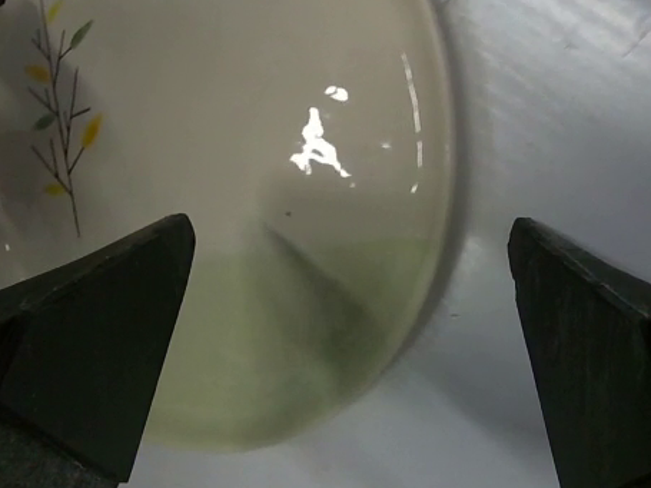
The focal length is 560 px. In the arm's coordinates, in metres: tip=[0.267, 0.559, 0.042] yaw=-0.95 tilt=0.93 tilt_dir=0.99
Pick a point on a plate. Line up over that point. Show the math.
Plate: at (212, 49)
Where the gripper would land: (376, 223)
Gap right in the picture ≈ -0.057 m
Gap up in the picture ≈ 0.054 m
Picture right, in the arm's axes = (cos(yaw), sin(yaw)) = (cos(-0.95), sin(-0.95)) = (0.582, -0.813)
Picture up, in the arm's axes = (-sin(yaw), cos(yaw)) = (0.813, 0.582)
Move = gap right × picture right + gap up × picture up = -0.057 × (0.582, -0.813) + 0.054 × (0.813, 0.582) = (0.011, 0.078) m
New position = tip + move = (0.267, 0.559) + (0.011, 0.078) = (0.278, 0.637) m
Length of the move = √(0.011² + 0.078²) = 0.079 m
Lined up before the move (within 0.02 m)? 0.079 ≥ 0.02, so no
